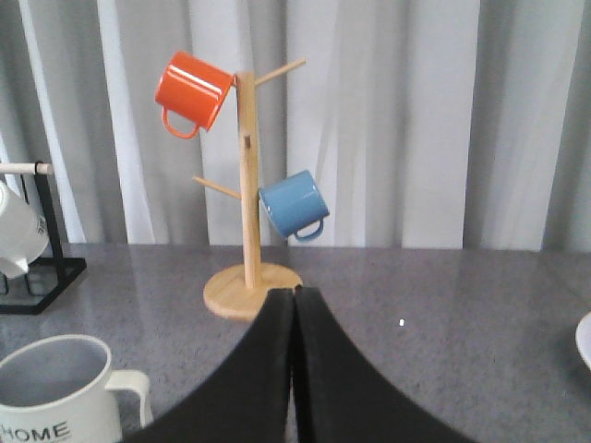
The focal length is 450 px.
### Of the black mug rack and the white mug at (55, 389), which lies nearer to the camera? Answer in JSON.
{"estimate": "white mug"}

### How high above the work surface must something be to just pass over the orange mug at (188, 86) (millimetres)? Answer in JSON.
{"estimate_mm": 292}

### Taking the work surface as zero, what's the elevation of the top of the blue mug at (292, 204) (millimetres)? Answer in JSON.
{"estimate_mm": 155}

